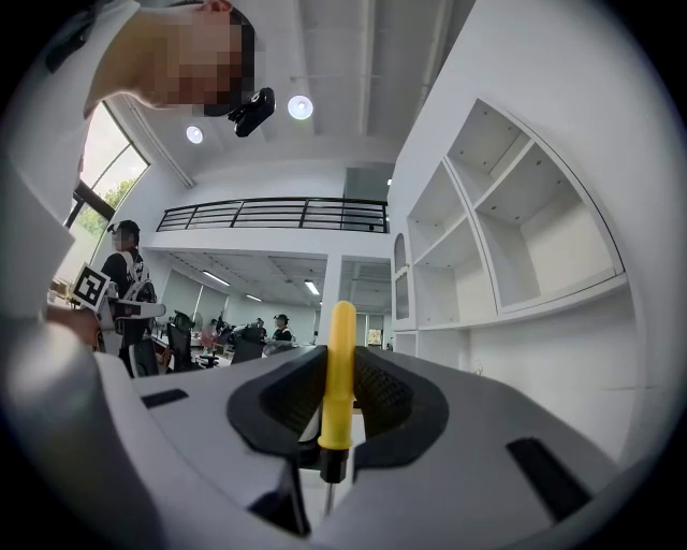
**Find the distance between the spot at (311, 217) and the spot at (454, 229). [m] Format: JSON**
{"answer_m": 2.74}

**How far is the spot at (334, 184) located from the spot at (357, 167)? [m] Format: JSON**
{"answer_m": 0.80}

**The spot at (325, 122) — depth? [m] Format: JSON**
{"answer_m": 3.49}

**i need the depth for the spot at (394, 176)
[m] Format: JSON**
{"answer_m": 2.31}

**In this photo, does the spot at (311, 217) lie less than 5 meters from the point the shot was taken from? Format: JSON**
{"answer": true}

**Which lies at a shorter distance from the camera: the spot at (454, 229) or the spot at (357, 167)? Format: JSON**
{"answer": "spot at (454, 229)"}

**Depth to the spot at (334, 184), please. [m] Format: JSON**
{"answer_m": 3.41}

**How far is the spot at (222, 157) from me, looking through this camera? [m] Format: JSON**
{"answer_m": 3.70}

